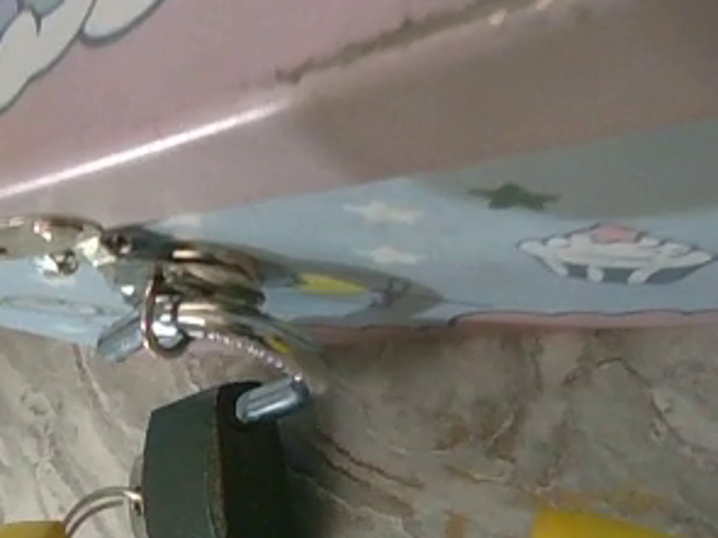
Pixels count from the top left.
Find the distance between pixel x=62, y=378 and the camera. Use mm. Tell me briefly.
Pixel x=62, y=378 has a depth from the camera of 210 mm.

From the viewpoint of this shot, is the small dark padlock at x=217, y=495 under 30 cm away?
yes

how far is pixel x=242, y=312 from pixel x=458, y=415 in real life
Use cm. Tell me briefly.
The vector from pixel x=458, y=415 to pixel x=242, y=312 has a length of 4.1 cm.

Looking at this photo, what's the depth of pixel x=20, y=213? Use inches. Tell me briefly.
The estimated depth of pixel x=20, y=213 from the camera is 3.5 in.

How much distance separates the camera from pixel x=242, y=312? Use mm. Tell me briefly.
Pixel x=242, y=312 has a depth from the camera of 107 mm.

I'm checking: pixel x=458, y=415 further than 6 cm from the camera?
yes

